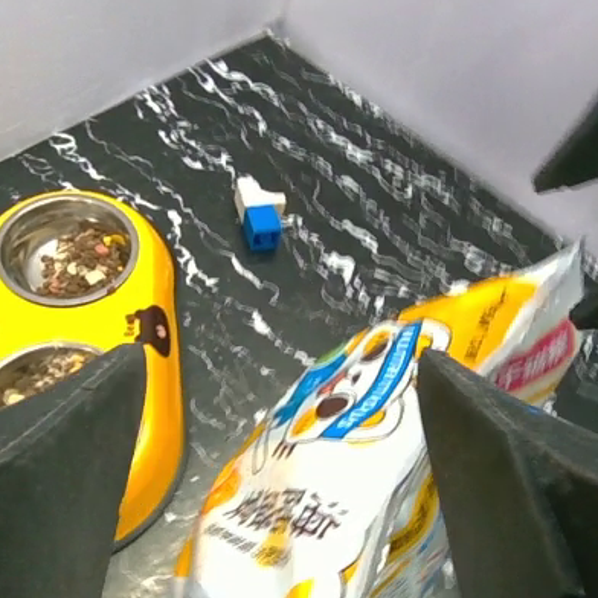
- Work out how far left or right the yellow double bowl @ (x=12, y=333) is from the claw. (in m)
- left 0.235 m
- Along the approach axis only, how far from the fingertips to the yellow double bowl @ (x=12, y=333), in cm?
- about 21.6 cm
